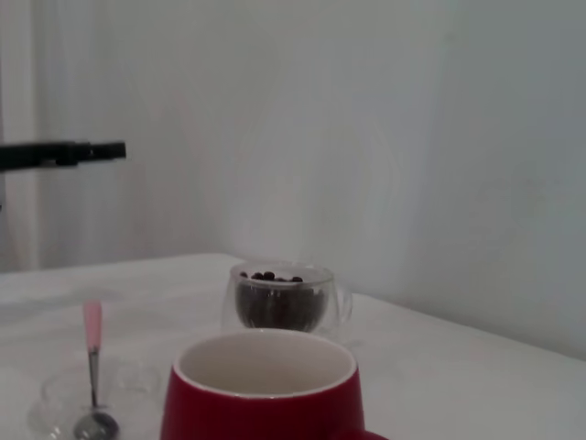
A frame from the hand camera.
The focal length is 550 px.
### So is the surface at (127, 57) further from the camera than 600 mm, would you say? (Y/N)
Y

### How far does the camera sit from the surface at (103, 103)?
1101 mm

### Farther one, the surface at (309, 264) or the surface at (409, 366)?
the surface at (309, 264)

### From the camera, how far is the surface at (465, 72)?
576 mm

### Which is nearer in depth, the surface at (493, 38) or the surface at (49, 200)?
the surface at (493, 38)

